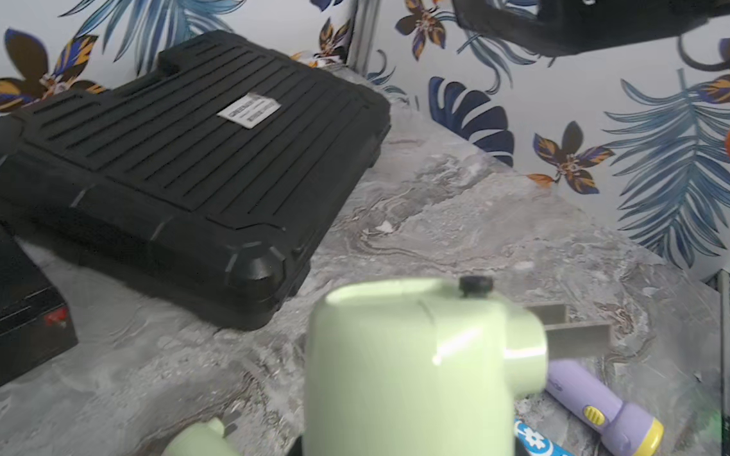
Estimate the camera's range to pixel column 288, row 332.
0.384 meters, roughly.
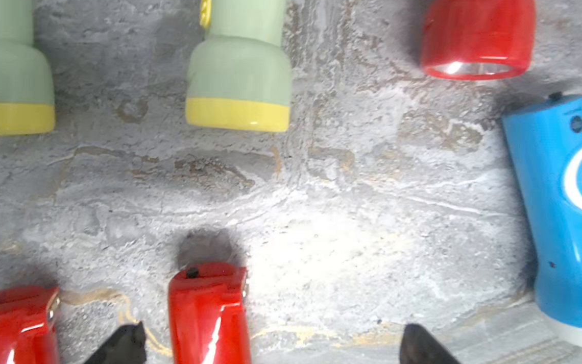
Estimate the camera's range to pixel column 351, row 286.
0.199 meters, roughly.
